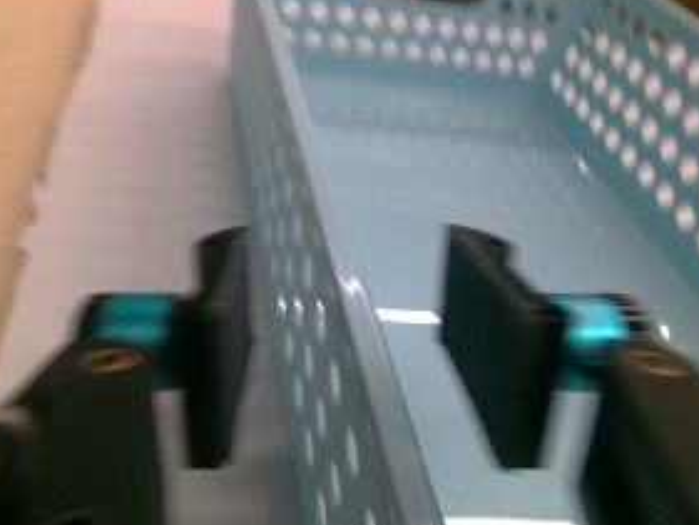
(1) Q: distance between the surface at x=501, y=220 and the surface at x=68, y=210? Roughly is fine.
Solution: around 19 centimeters
(2) In this photo, does the surface at x=508, y=73 lie less than 10 centimeters from the point the shot was taken from?
Solution: no
(3) Give me the range from the camera to the surface at x=68, y=210. Roughly is fine.
Solution: around 20 centimeters
(4) Which one is closer to the lens, the surface at x=95, y=354 or the surface at x=672, y=262, in this image?
Solution: the surface at x=95, y=354
(5) Camera distance of the surface at x=60, y=264? Roughly is fine.
Solution: around 18 centimeters
